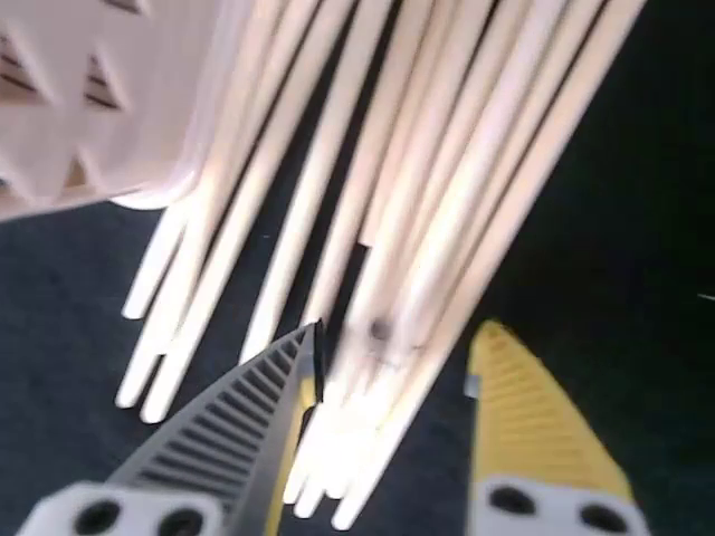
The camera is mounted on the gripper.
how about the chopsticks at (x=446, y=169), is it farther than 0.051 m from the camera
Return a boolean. True
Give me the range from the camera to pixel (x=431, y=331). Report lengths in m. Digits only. 0.120
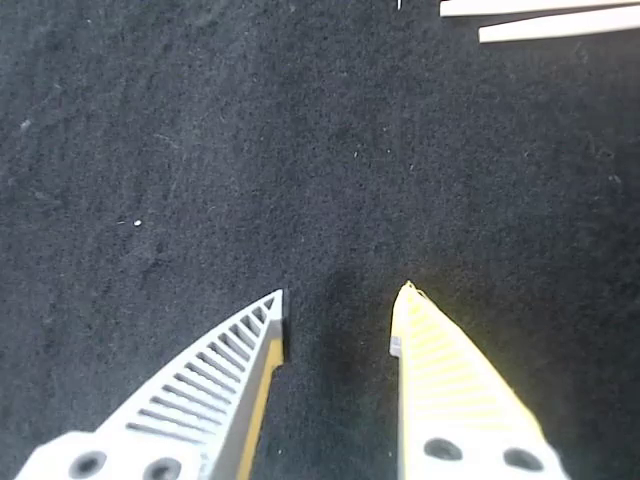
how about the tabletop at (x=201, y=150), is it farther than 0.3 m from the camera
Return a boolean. False
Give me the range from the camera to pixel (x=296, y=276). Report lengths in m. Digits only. 0.144
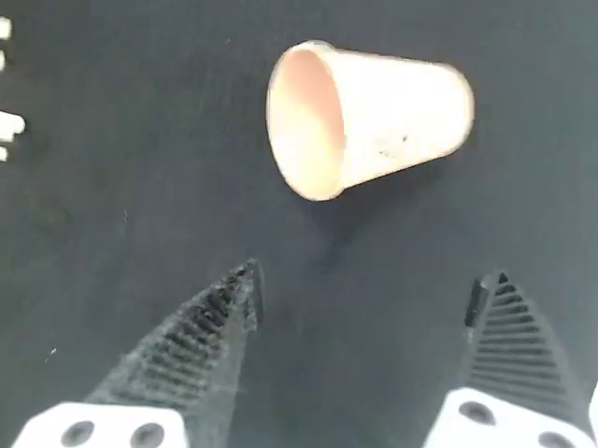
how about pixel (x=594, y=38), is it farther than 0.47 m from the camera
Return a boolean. False
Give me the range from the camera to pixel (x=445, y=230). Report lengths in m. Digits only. 0.281
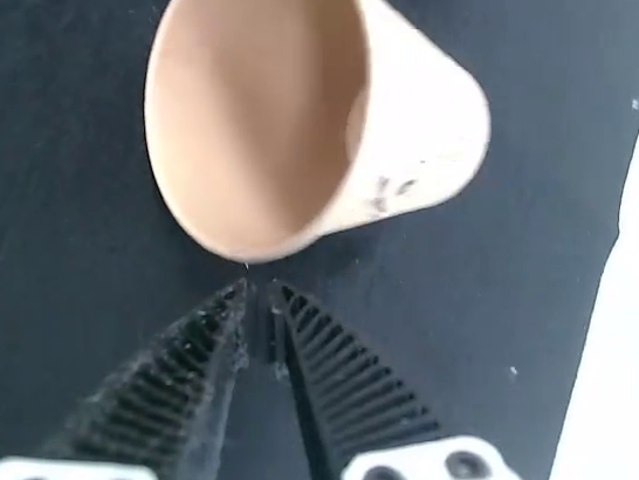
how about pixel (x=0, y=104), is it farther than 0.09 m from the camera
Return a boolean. True
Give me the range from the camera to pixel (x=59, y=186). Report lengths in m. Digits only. 0.133
